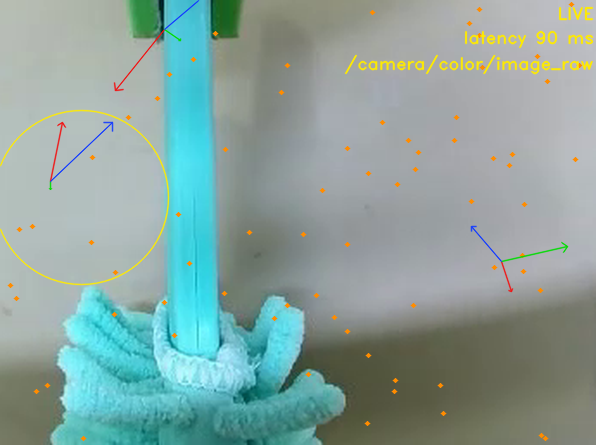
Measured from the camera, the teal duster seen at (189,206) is 121 mm away.
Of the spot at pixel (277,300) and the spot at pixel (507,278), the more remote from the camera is the spot at pixel (507,278).
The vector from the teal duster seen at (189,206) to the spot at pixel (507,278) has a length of 120 mm.
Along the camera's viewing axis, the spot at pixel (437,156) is 197 mm out.
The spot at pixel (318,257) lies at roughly 198 mm from the camera.
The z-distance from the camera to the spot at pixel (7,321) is 200 mm.
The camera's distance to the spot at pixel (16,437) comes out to 201 mm.
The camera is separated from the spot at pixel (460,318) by 199 mm.
